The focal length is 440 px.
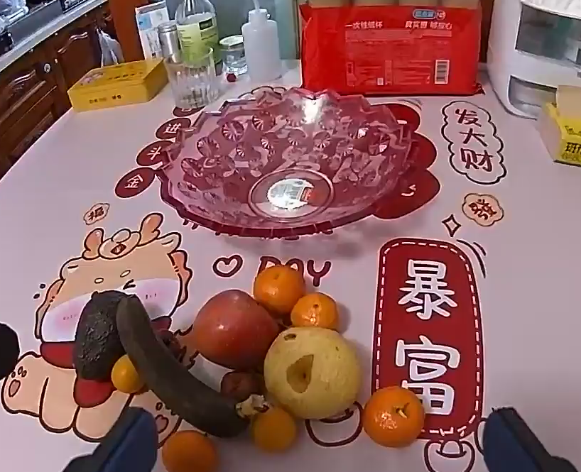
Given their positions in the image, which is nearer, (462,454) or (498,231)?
(462,454)

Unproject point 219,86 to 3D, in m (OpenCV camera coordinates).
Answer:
(-0.124, -0.261, 0.717)

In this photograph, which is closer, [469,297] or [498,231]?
[469,297]

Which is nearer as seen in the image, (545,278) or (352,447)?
(352,447)

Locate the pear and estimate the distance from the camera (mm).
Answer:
[312,373], 283 mm

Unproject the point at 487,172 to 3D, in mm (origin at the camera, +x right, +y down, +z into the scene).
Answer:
(247, -85, 507)

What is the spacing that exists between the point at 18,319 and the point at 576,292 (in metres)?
0.595

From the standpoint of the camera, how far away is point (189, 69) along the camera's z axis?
0.649m

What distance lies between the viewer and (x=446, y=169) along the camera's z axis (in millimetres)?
517

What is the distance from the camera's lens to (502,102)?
0.616 m

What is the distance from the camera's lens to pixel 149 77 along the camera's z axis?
730 millimetres

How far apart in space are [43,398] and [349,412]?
0.923ft

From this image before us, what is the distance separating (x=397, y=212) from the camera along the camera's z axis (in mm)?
465

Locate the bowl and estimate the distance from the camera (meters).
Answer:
[291,157], 0.547 meters

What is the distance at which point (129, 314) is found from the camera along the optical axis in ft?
1.026

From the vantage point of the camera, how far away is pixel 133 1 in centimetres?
76.6

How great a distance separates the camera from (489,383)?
0.312 m

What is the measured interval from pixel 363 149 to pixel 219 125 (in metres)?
0.179

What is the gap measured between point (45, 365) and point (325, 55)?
1.799ft
